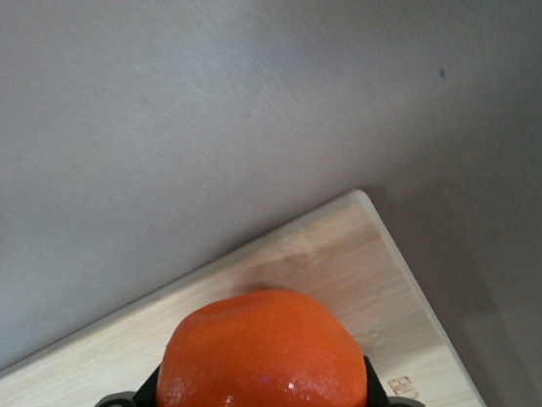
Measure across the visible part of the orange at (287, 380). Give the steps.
True size ≈ 6.9 cm
Endpoints: (158, 380), (366, 380)
Apparent size = 366 − 158 = 208 px
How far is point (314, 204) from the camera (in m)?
0.155
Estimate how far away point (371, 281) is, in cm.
15.1
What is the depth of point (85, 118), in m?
0.153
